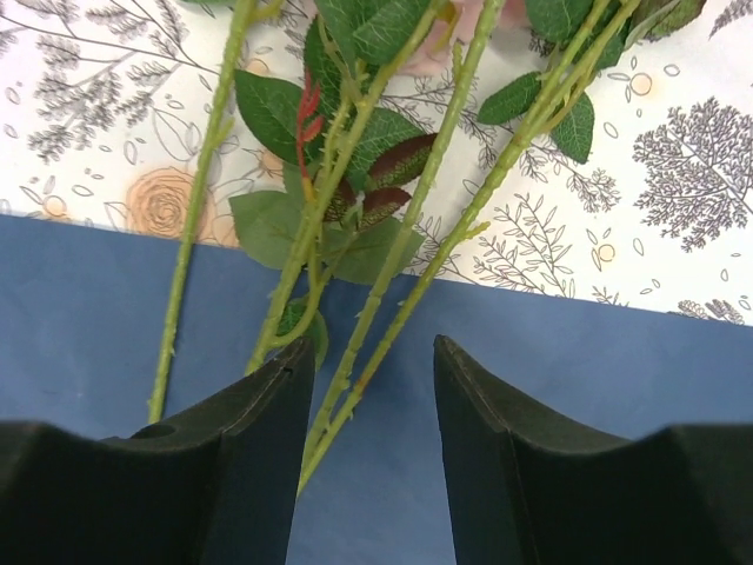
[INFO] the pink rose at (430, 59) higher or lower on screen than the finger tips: higher
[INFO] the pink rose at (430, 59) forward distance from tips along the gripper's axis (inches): 5
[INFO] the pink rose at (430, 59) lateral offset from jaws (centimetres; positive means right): +2
